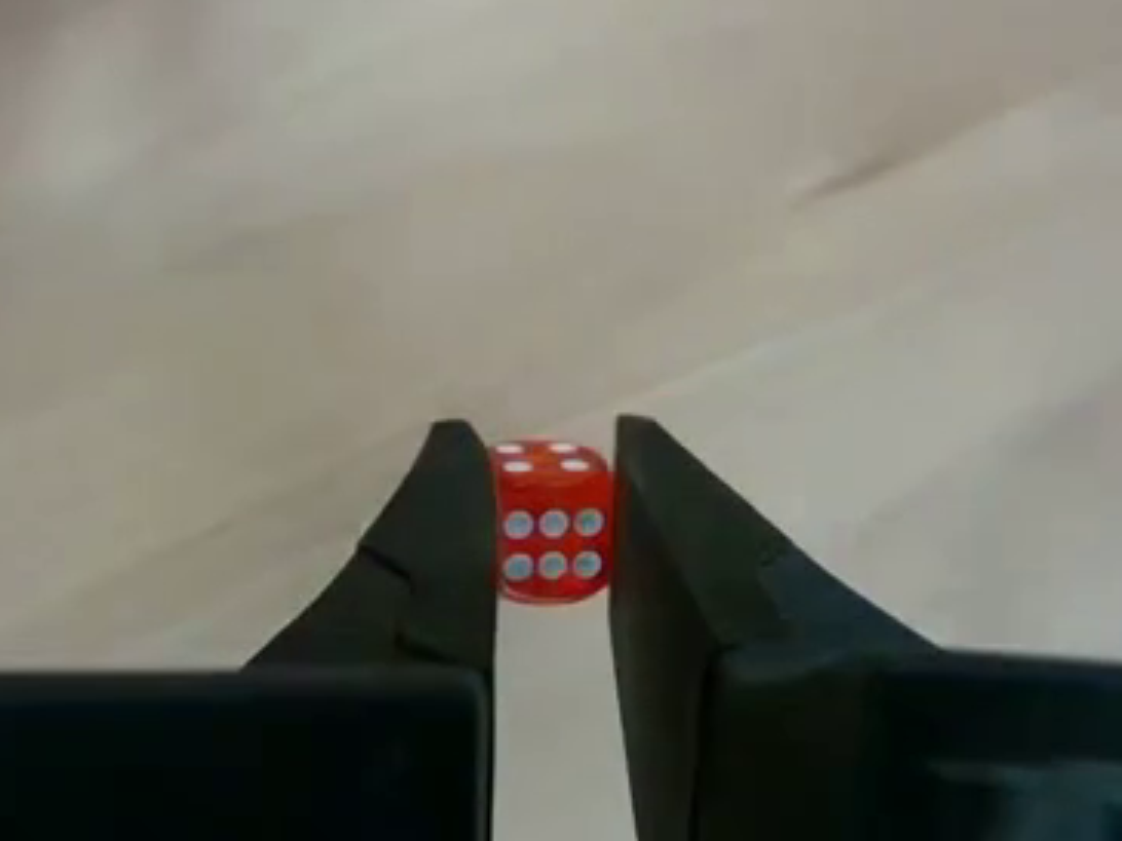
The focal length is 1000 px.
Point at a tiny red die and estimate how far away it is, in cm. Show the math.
Pixel: (553, 522)
Edges: (551, 442), (551, 602)
Size in the image = 602 - 442 = 160 px
Actual size ≈ 1.5 cm
Depth = focal length * actual size / size in the image = 1000 * 1.5 / 160 = 9.4 cm
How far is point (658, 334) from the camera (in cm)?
15.5
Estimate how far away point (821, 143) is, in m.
0.16
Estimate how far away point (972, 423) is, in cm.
16.9
